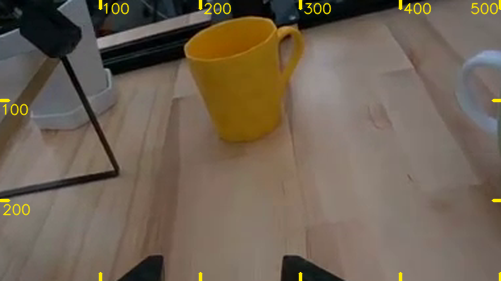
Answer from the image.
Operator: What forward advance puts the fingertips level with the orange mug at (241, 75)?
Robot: about 302 mm
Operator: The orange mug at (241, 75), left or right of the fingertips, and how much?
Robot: right: 34 mm
